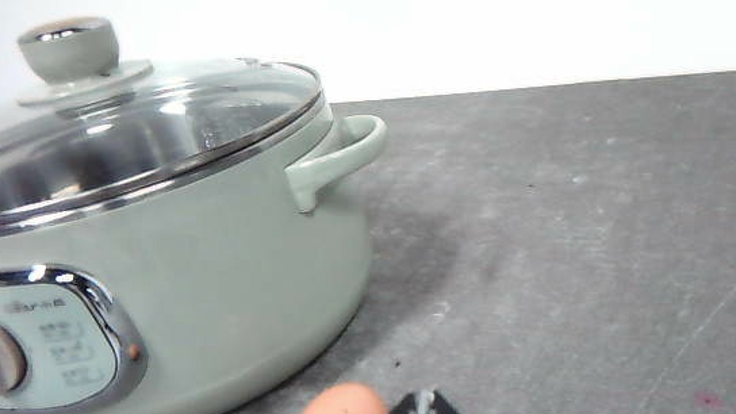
[request] From the middle of the image, which direction, left or right, should a sideways sweep go so that it meets the round knob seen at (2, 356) on its way to the border?
[reply] left
[request] If the arm jogs its gripper a bit to the right in the camera image, does that move it toward or away from the round knob?
[reply] away from
